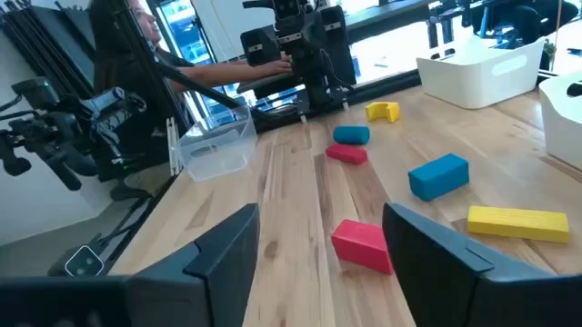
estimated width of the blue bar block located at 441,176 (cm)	4.0
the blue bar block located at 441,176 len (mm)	68
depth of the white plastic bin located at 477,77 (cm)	47.2
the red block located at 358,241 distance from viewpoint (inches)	11.0
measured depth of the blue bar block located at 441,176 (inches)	13.1
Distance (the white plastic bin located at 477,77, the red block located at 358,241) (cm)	36.9
